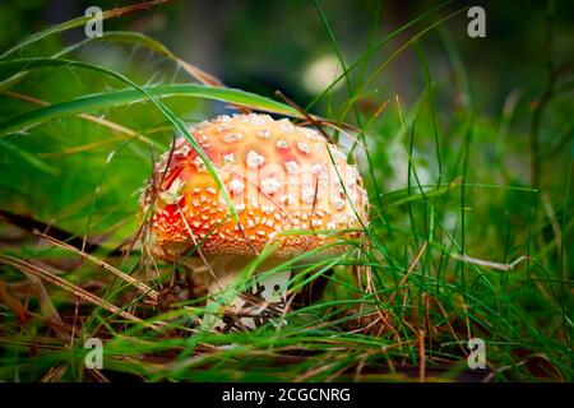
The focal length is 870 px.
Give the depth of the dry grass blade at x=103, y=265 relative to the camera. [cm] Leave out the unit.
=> 32
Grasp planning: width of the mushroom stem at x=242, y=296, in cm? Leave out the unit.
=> 3
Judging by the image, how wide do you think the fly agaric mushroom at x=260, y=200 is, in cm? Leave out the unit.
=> 8
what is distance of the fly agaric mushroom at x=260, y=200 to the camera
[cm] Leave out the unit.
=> 33
